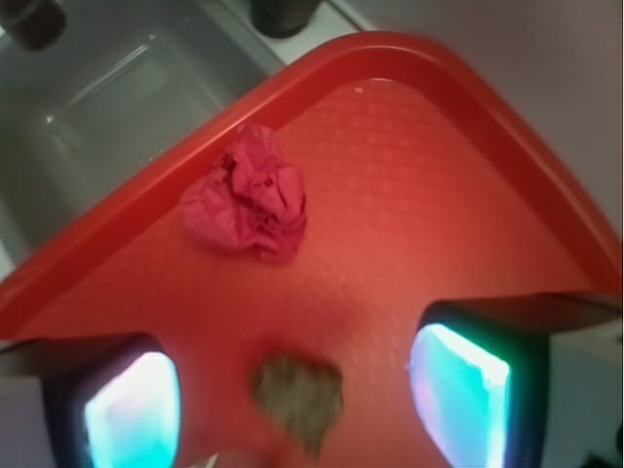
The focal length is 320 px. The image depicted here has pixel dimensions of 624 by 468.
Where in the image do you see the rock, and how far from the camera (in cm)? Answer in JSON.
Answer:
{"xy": [300, 396], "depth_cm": 10.7}

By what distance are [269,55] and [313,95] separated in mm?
40

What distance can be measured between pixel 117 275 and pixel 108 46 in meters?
0.18

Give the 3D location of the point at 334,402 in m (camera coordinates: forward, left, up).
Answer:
(0.108, -0.013, -0.056)

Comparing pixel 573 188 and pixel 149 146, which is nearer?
pixel 573 188

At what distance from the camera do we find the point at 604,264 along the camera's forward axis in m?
0.14

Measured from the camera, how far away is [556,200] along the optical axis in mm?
141

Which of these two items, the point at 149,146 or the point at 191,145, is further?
the point at 149,146

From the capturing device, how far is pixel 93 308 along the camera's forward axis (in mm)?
141

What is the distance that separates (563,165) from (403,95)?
0.08 metres

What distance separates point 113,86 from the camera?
0.22 metres

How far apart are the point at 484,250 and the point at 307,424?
0.11 metres

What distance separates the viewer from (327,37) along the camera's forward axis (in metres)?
0.17

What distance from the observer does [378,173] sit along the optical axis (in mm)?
152

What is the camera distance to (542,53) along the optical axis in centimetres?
12.3

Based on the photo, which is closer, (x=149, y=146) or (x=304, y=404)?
(x=304, y=404)

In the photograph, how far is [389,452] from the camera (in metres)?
0.13

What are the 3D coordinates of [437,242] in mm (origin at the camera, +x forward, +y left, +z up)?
(145, -64, -2)
